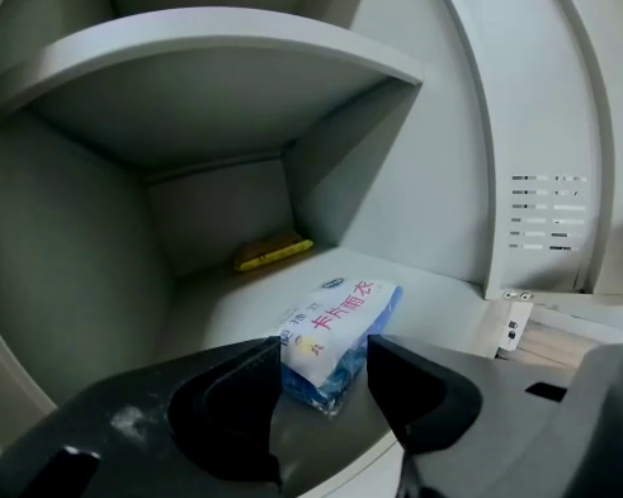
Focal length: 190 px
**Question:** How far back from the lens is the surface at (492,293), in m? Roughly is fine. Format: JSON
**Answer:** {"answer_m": 0.12}

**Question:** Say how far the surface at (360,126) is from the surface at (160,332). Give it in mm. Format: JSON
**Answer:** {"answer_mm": 338}

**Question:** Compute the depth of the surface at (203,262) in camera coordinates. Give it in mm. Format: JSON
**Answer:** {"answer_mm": 377}

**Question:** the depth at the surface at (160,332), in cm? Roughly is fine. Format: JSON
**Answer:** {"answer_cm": 18}

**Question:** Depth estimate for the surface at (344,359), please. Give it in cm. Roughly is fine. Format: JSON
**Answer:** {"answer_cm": 10}

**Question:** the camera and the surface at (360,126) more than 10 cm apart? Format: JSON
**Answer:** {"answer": true}

